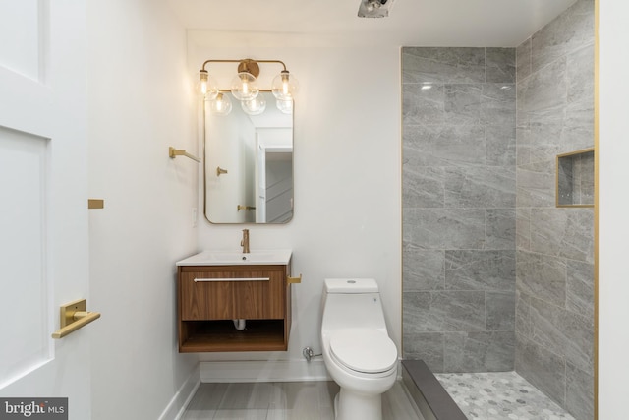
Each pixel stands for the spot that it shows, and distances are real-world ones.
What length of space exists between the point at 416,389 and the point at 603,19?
2.09m

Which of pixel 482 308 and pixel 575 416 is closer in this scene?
pixel 575 416

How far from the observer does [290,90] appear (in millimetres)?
2203

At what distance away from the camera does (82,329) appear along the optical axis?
803 mm

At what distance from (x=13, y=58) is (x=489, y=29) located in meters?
2.51

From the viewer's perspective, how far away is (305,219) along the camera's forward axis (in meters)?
2.35

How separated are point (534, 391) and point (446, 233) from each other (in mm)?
1176

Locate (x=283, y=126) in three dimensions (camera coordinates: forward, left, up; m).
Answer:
(2.32, 0.23, 0.62)

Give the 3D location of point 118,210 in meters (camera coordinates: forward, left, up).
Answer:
(1.30, 0.82, 0.00)

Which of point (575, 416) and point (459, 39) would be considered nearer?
point (575, 416)

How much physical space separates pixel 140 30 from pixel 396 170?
1.79 meters

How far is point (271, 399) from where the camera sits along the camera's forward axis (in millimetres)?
2062

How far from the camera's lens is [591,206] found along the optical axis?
5.72 ft

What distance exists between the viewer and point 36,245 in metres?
0.67

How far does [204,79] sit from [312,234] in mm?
1336

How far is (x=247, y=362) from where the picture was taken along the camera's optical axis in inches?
90.6

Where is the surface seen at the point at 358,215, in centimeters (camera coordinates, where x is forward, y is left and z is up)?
(235, -33, -4)

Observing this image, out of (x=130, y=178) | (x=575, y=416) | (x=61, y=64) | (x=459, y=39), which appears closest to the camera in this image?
(x=61, y=64)

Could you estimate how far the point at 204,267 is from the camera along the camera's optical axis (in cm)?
183

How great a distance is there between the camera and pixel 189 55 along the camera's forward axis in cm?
218

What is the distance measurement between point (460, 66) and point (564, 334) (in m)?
1.94

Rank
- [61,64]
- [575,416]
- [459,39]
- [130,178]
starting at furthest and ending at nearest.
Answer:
[459,39], [575,416], [130,178], [61,64]
